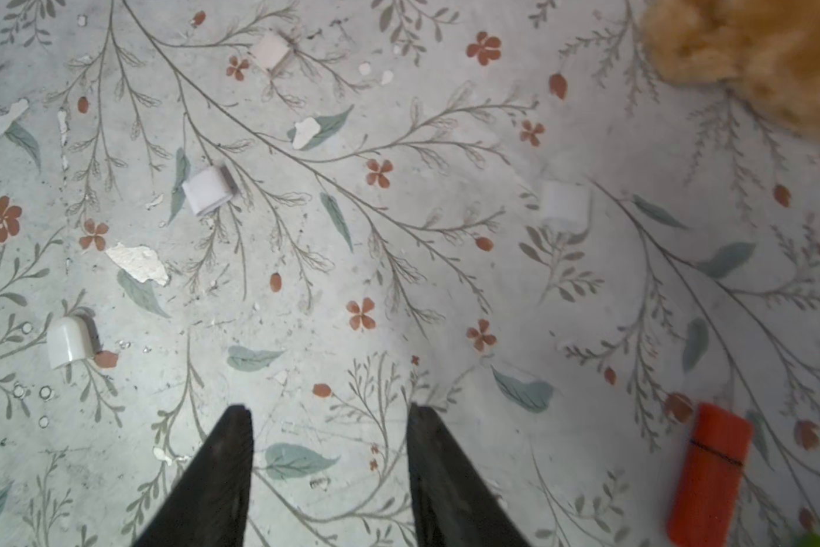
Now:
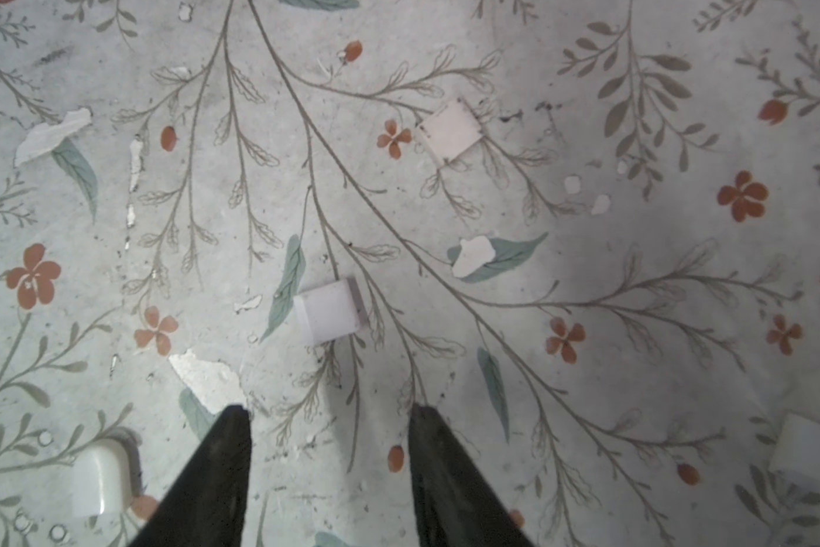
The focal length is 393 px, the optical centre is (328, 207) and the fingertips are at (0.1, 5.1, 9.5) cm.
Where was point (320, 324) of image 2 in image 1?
[202, 199]
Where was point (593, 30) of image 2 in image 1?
out of view
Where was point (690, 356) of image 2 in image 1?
[469, 163]
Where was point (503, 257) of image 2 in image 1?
[326, 128]
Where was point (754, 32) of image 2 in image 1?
out of view
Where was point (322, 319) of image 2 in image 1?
[201, 195]
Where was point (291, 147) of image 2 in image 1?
[167, 90]
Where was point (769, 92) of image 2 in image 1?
out of view
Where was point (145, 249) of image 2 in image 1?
[78, 182]
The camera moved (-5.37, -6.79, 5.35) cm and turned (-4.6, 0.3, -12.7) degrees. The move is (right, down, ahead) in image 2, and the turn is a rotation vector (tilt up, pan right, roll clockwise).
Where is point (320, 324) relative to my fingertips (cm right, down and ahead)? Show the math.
Match in image 1: (202, 199)
Lens distortion: small
Without the rotation = (202, 199) rotated by (4.6, -0.3, 12.7) degrees = (207, 139)
Disparity in y = 139 - 324 = -185 px
Pixels from centre = 139 - 207 = -68 px
Depth = (focal length × move down - pixels from centre × move ahead) / disparity = (393 × (-6.79) - (-68) × 5.35) / (-185) = (-2668.47 - (-363.8)) / (-185) = -2304.67 / (-185) = 12.5 cm
Right of the camera ≈ -0.3 cm
Down from the camera ≈ 3.5 cm
From the fingertips = (right, down, depth) - fingertips = (-0.3, 3.5, 12.5) - (0.1, 5.1, 9.5) = (-0.4, -1.6, 3.0) cm
Between the fingers? no
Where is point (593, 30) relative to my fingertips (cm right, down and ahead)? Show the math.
Match in image 1: out of view, so can't triangulate
Depth ≈ 14.3 cm
Right of the camera ≈ 9.6 cm
Down from the camera ≈ -6.0 cm
From the fingertips = (right, down, depth) - fingertips = (9.6, -6.0, 14.3) - (0.1, 5.1, 9.5) = (9.5, -11.1, 4.8) cm
Between the fingers? no
